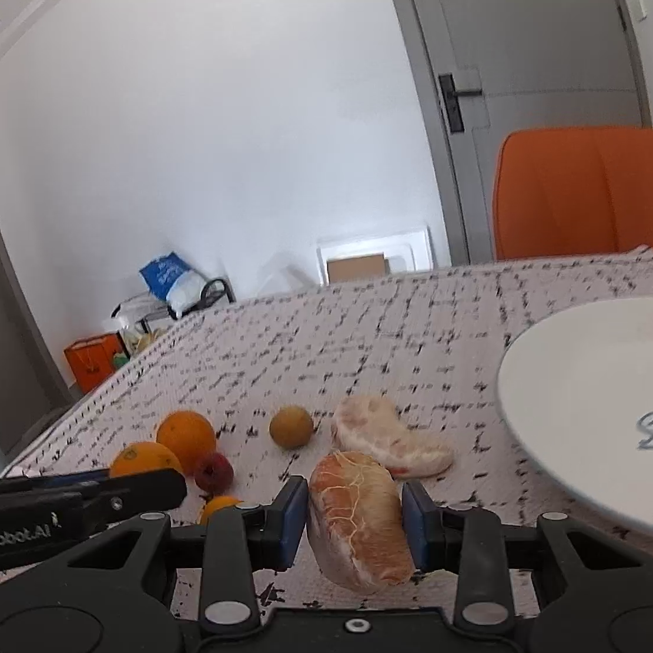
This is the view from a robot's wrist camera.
### Which side of the small orange fruit at [140, 456], right or left in the image, would need padding to protect it from a sideways knock against the small brownish fruit at [291, 427]?
Right

### Turn the picture a quarter turn counterclockwise: would the small orange fruit at [140, 456] be above or below the small brownish fruit at [291, 427]?
Below

### Would turning the camera right reduce the error in centring the white plate at [591, 384]?
Yes

